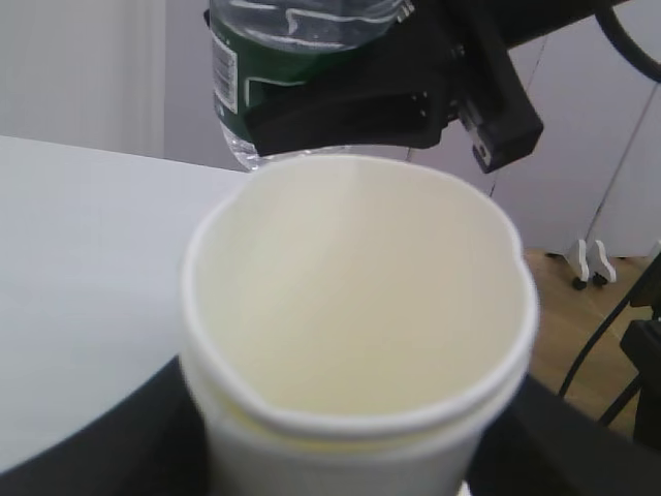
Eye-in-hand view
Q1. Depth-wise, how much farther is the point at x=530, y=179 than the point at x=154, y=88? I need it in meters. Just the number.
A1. 0.56

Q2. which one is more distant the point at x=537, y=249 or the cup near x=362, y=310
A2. point at x=537, y=249

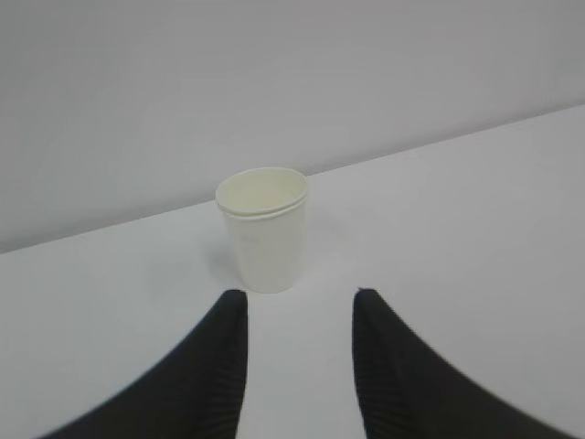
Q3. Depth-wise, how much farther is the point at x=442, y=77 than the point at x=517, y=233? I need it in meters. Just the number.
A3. 0.17

